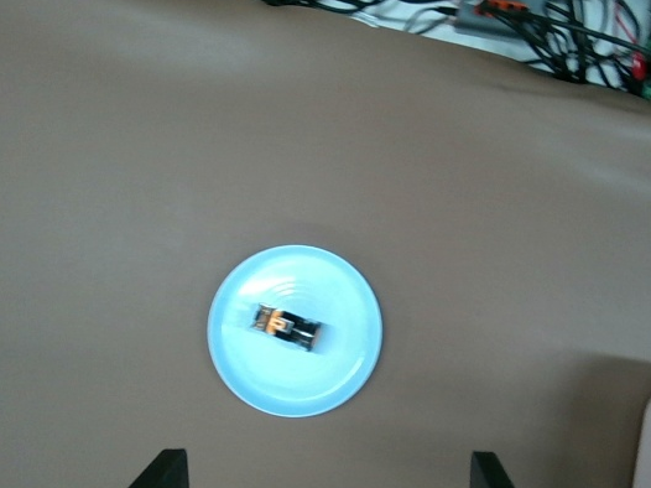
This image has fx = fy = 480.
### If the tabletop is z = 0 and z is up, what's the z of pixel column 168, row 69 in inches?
0

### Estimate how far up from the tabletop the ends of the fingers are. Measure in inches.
15

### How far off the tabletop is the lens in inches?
21

